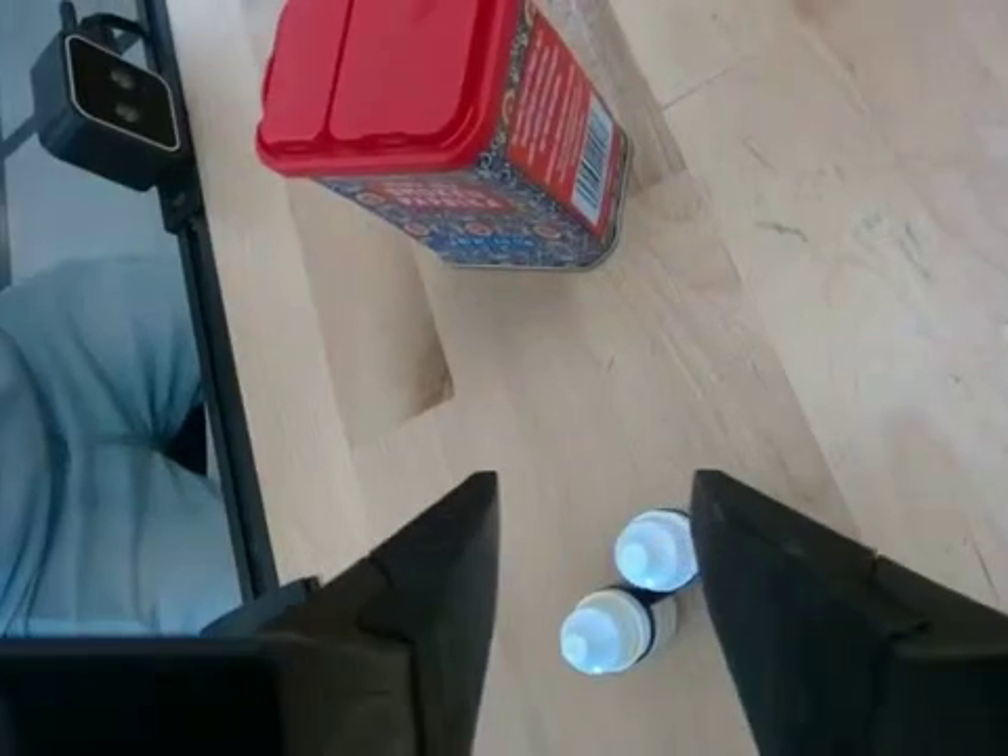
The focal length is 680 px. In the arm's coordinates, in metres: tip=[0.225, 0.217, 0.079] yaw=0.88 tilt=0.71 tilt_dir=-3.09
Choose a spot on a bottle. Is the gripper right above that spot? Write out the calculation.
Bottle: at (620, 622)
Where the gripper would land: (727, 492)
Error right in the picture ≈ -0.015 m
Error up in the picture ≈ -0.029 m
Picture right, in the arm's axes = (cos(yaw), sin(yaw)) = (cos(0.88), sin(0.88)) = (0.637, 0.771)
Picture up, in the arm's axes = (-sin(yaw), cos(yaw)) = (-0.771, 0.637)
Move = error right × picture right + error up × picture up = -0.015 × (0.637, 0.771) + (-0.029) × (-0.771, 0.637) = (0.013, -0.030) m
Goal = tip + move = (0.225, 0.217) + (0.013, -0.030) = (0.238, 0.187) m
Length of the move = √(0.013² + (-0.030)²) = 0.033 m
Lined up (within 0.02 m)? 0.033 ≥ 0.02, so no
